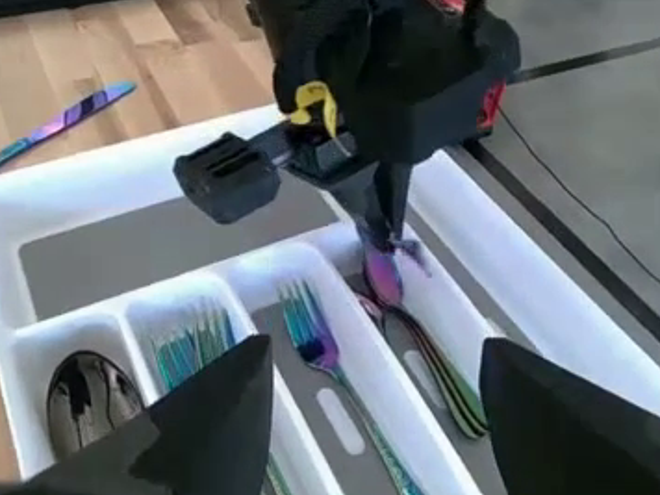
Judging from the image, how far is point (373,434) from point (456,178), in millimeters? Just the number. 190
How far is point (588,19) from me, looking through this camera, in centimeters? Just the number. 285.1
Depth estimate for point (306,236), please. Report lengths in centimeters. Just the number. 37.4
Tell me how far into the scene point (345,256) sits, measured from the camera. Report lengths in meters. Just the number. 0.387
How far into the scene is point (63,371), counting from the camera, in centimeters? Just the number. 30.3
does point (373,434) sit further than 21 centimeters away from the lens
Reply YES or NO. YES
